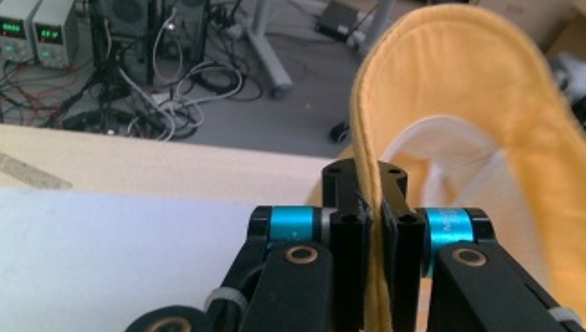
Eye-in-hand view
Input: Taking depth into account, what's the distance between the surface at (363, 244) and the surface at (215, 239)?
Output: 168 mm
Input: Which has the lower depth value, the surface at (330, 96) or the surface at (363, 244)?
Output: the surface at (363, 244)
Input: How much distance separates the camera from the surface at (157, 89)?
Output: 1401 mm
